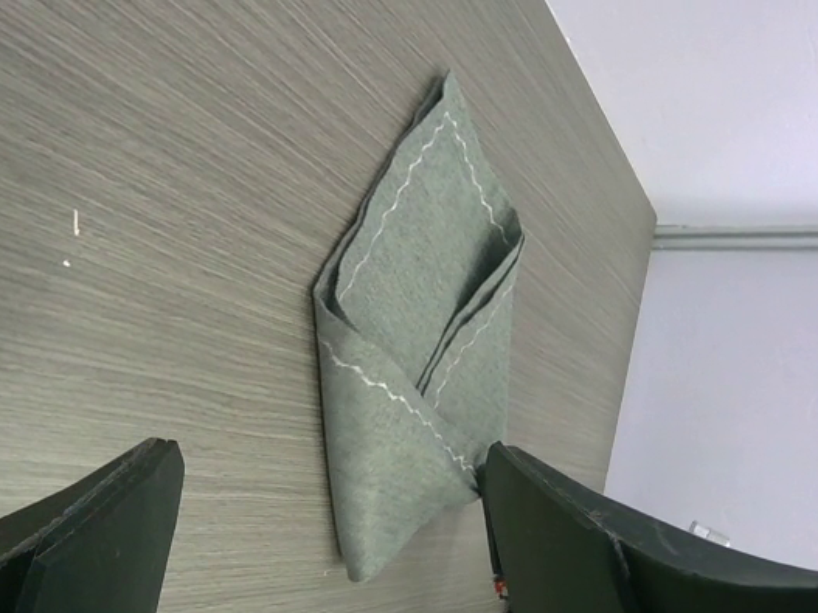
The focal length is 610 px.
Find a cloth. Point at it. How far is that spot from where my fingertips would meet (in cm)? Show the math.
Where the fingertips would meet: pixel (332, 450), depth ≈ 14.9 cm
Cloth: pixel (415, 286), depth ≈ 45.1 cm
Ahead = object depth − fingertip depth = 45.1 − 14.9 = 30.2 cm
Right of the fingertips ≈ 5.4 cm
Down from the fingertips ≈ -8.4 cm
Distance = √(ahead² + right² + down²) = √(30.2² + 5.4² + (-8.4)²) = 31.8 cm
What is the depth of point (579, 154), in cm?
66.5
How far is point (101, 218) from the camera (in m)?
0.265
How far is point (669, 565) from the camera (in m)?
0.071
